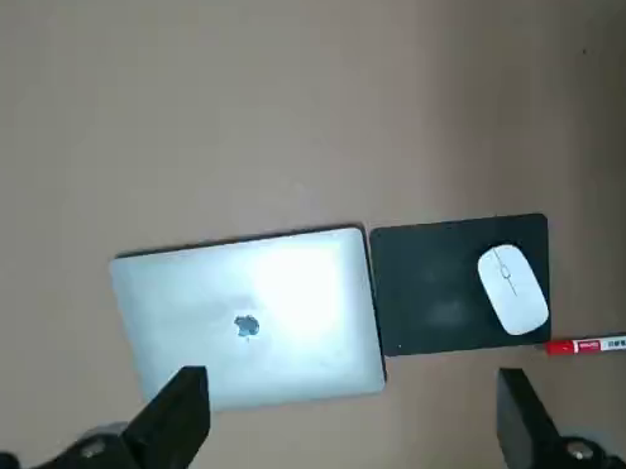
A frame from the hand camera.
What's the straight distance from the silver-grey laptop at (275,312) over to the white rounded mouse at (514,291), in millimetres? 281
Could a parallel gripper set to 30 mm close around the white rounded mouse? Yes or no? no
Can you tell me whether the silver-grey laptop or the white rounded mouse is the bigger object? silver-grey laptop
